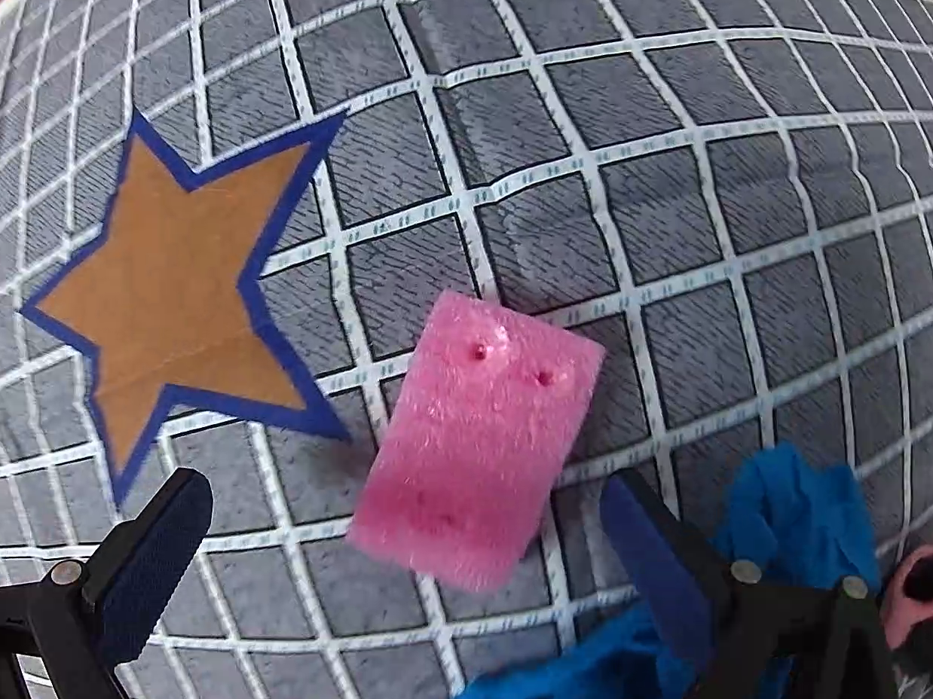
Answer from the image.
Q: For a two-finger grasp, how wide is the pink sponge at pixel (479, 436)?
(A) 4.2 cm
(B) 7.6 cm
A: A
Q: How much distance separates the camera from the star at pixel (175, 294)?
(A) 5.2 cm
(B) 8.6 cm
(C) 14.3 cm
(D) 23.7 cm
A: C
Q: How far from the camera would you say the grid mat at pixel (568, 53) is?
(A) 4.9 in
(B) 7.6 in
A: A
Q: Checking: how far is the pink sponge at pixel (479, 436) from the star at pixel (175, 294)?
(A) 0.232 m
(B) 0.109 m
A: B
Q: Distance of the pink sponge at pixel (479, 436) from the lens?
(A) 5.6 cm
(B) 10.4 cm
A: B
